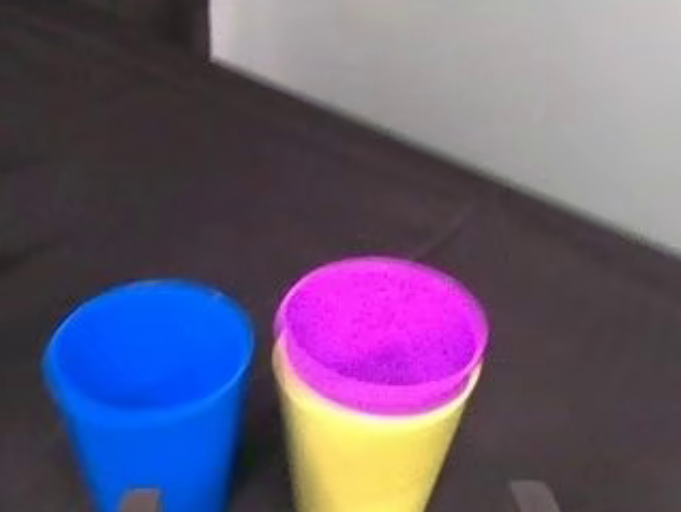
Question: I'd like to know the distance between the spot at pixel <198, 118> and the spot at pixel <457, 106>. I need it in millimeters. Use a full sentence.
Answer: As the crow flies, the spot at pixel <198, 118> to the spot at pixel <457, 106> is 361 mm.

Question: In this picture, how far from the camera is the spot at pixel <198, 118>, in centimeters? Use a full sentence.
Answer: The distance between the lens and the spot at pixel <198, 118> is 57.1 cm.

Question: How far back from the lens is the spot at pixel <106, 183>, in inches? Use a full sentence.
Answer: The z-distance from the camera to the spot at pixel <106, 183> is 19.6 in.

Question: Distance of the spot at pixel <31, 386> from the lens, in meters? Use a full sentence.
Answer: The spot at pixel <31, 386> has a depth from the camera of 0.358 m.

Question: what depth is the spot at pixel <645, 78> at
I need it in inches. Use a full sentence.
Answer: Relative to the camera, the spot at pixel <645, 78> sits at a depth of 28.1 in.

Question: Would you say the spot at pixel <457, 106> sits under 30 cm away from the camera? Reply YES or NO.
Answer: NO

